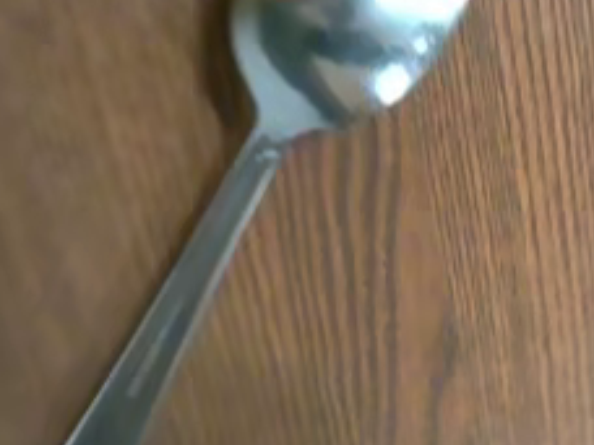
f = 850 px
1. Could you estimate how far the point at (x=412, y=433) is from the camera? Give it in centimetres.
Approximately 21.0 cm
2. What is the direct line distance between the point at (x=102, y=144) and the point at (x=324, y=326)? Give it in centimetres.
Approximately 6.6 cm
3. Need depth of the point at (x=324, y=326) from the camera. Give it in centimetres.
Approximately 20.1 cm
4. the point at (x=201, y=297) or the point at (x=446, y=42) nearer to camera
The point at (x=446, y=42)
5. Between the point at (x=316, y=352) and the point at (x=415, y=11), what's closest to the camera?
The point at (x=415, y=11)
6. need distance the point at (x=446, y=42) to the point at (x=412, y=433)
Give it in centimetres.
Approximately 9.8 cm
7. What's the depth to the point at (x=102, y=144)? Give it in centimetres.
Approximately 18.9 cm
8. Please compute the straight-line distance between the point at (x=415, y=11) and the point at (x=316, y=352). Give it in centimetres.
Approximately 8.6 cm
